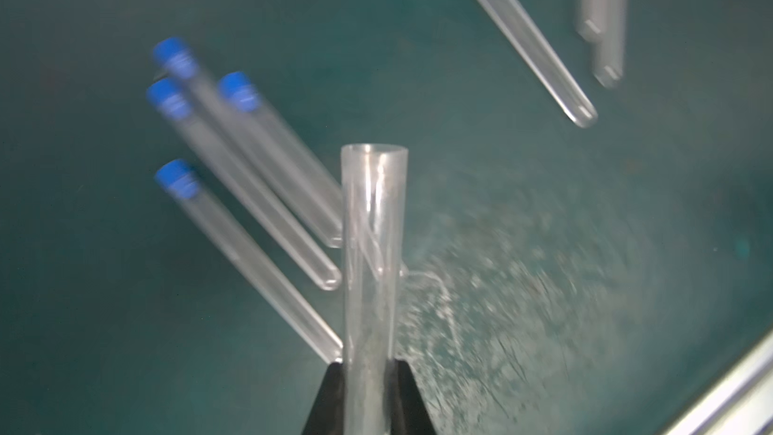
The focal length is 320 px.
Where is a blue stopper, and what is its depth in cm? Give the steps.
Location: (175, 176)
Edges: (165, 165), (192, 197)
Apparent span = sqrt((192 - 165)^2 + (197 - 165)^2) = 42 px
Actual span ≈ 2.5 cm
Distance from the camera = focal length * actual span / apparent span = 320 * 2.5 / 42 = 19.0 cm
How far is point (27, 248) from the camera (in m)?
0.192
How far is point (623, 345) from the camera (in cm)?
20.8
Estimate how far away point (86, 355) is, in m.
0.191
